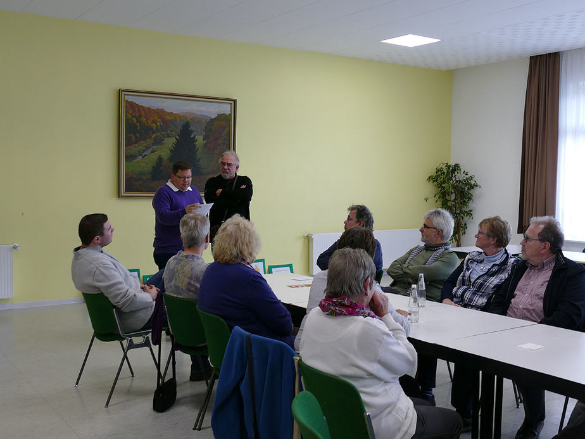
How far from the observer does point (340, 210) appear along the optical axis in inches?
359

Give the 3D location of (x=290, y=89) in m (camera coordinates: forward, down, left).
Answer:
(8.48, -1.82, 0.02)

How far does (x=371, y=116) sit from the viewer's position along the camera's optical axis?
30.5 feet

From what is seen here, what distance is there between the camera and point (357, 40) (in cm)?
792

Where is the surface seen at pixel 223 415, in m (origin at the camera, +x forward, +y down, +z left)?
(2.75, 0.89, 0.31)

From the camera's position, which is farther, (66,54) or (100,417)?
(66,54)

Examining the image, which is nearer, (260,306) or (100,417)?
(260,306)

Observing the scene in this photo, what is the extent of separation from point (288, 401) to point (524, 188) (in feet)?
24.3

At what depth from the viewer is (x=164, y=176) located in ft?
24.8

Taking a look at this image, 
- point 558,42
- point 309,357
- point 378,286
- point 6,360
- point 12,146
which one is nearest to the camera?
point 309,357

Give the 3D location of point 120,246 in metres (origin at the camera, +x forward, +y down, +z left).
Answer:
(7.39, 0.33, 2.10)

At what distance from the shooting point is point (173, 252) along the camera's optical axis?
218 inches

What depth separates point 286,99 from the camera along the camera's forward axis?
8.45 meters

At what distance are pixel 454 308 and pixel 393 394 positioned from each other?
1.50 meters

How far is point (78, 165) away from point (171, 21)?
6.49ft

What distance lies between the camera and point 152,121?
7.42 m

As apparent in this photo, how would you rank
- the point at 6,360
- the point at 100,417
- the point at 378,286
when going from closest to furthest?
the point at 378,286 → the point at 100,417 → the point at 6,360

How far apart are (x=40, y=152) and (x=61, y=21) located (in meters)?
1.49

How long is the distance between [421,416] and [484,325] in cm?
91

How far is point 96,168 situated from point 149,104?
1.00 meters

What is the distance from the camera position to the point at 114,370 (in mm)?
4621

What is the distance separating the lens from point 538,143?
8789mm

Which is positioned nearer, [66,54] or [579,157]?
[66,54]
